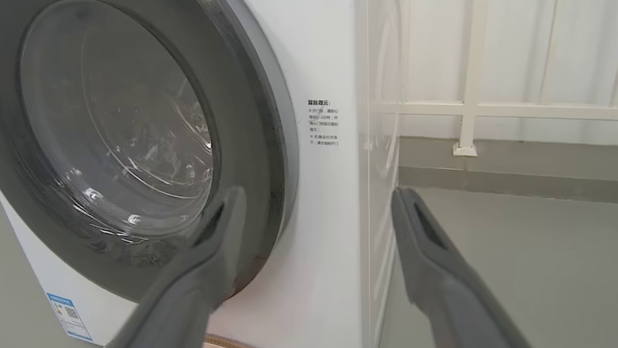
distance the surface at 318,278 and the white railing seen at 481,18 972 mm
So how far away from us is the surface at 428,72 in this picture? 1292 mm
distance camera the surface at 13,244 1103 mm
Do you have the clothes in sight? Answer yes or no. no
